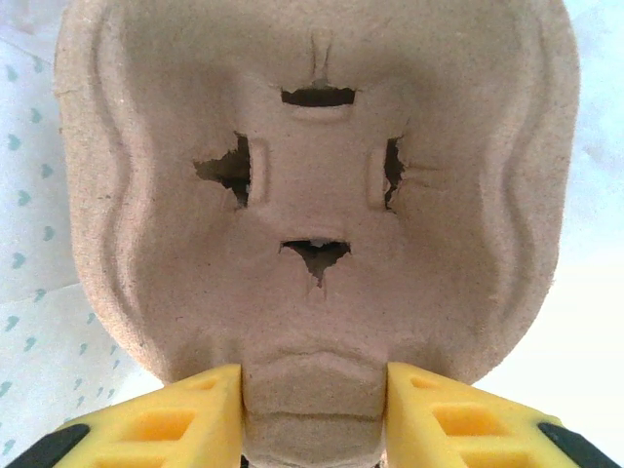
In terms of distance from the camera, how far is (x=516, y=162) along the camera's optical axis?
0.080 metres

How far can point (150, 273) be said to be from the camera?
8.8 centimetres

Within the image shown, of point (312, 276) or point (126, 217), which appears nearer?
point (126, 217)

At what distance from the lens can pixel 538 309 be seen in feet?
0.277

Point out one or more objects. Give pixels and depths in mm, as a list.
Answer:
- brown pulp cup carrier (312, 195): 120 mm

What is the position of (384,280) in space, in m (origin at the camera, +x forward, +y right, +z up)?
(0.107, 0.020, -0.012)

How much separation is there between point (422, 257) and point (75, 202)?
8.5 cm

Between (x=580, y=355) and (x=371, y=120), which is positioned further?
(x=580, y=355)

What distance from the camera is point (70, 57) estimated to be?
7.3 centimetres

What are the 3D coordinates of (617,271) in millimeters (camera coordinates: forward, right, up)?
(176, 142, -15)

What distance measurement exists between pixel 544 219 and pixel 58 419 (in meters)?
0.140

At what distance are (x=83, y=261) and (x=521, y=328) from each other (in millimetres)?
97

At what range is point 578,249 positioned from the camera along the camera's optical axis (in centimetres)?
17.6

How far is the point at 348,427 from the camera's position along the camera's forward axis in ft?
0.286

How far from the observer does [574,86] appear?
0.076 m

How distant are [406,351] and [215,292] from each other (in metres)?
0.050

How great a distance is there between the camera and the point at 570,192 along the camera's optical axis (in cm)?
17.3

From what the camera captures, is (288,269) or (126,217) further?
(288,269)
